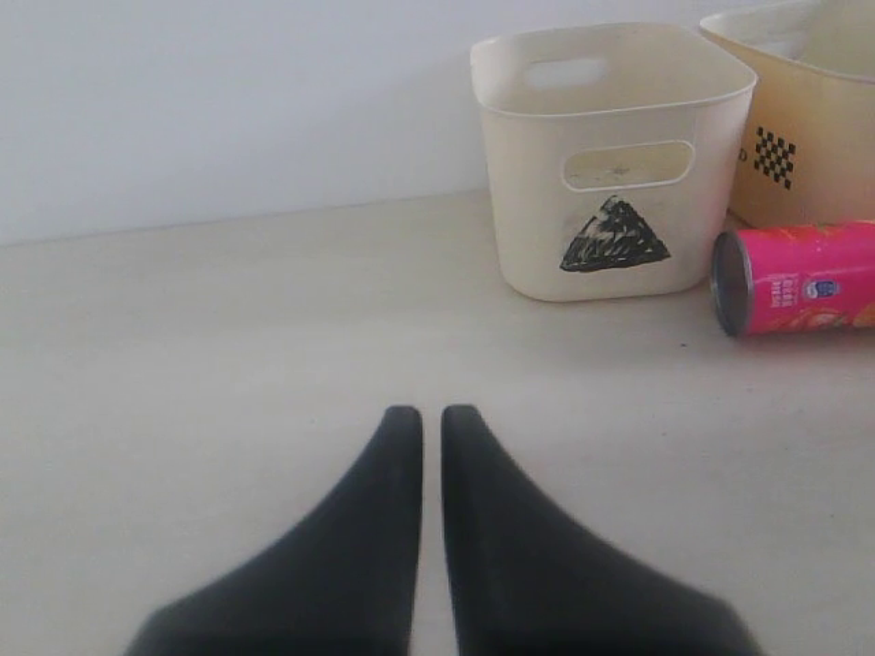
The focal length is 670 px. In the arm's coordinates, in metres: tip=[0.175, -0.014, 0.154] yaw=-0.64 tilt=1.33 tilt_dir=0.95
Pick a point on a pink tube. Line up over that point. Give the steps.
Pink tube: at (800, 278)
Where the gripper would land: below the image
Error right in the image ≈ 0.188 m
Error up in the image ≈ 0.227 m
Image right, in the arm's axes = (cos(yaw), sin(yaw)) = (cos(-0.64), sin(-0.64)) = (0.802, -0.597)
Image up, in the arm's axes = (-sin(yaw), cos(yaw)) = (0.597, 0.802)
Move = error right × image right + error up × image up = 0.188 × (0.802, -0.597) + 0.227 × (0.597, 0.802) = (0.286, 0.070) m
New position = tip + move = (0.175, -0.014) + (0.286, 0.070) = (0.461, 0.056) m
Distance to move = √(0.286² + 0.070²) = 0.294 m
Lined up already (within 0.02 m)? 0.294 ≥ 0.02, so no
